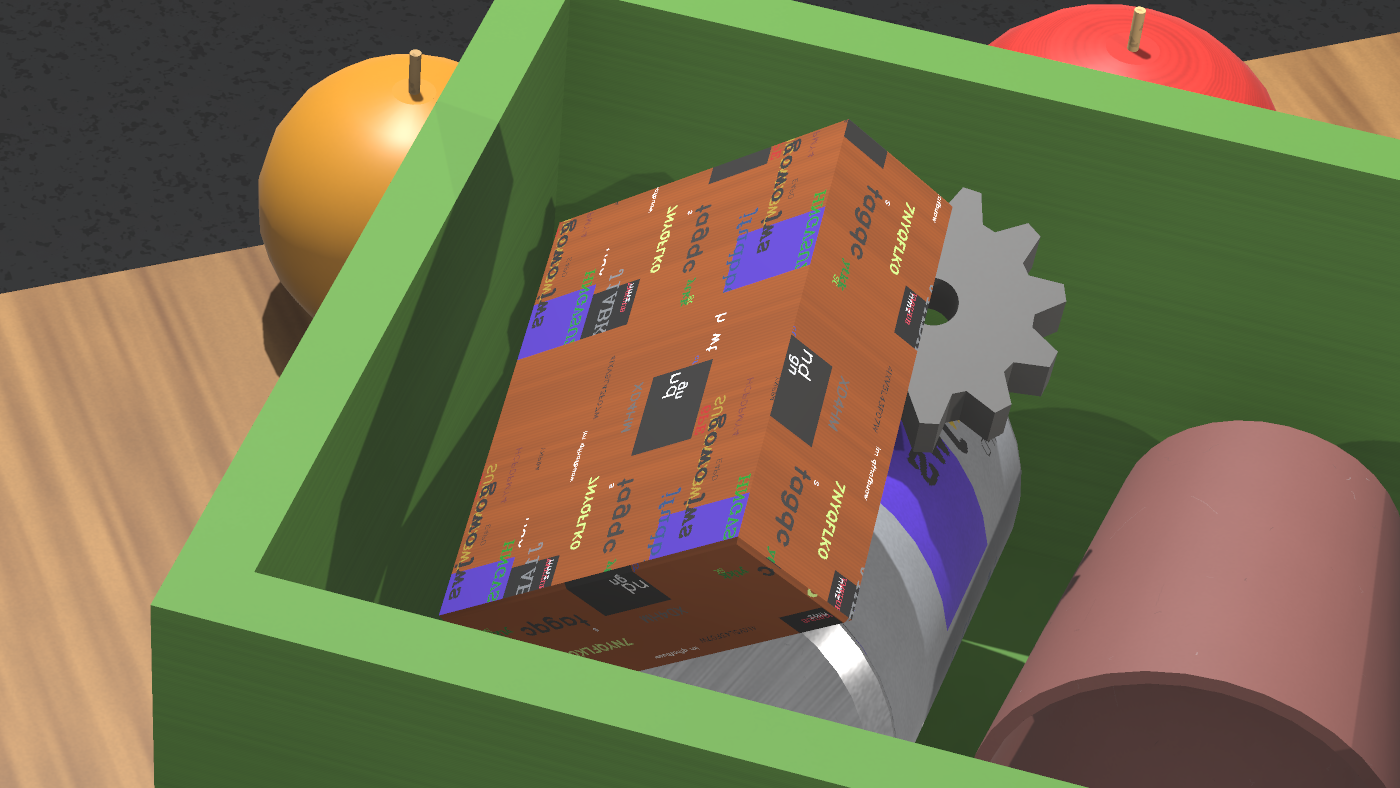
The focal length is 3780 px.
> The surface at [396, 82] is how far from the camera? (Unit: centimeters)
81.2
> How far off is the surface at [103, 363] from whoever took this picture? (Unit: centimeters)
82.8
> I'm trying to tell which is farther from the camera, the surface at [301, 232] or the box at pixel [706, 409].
surface at [301, 232]
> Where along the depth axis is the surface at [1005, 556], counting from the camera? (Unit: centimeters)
80.1
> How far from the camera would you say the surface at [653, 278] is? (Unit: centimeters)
65.2
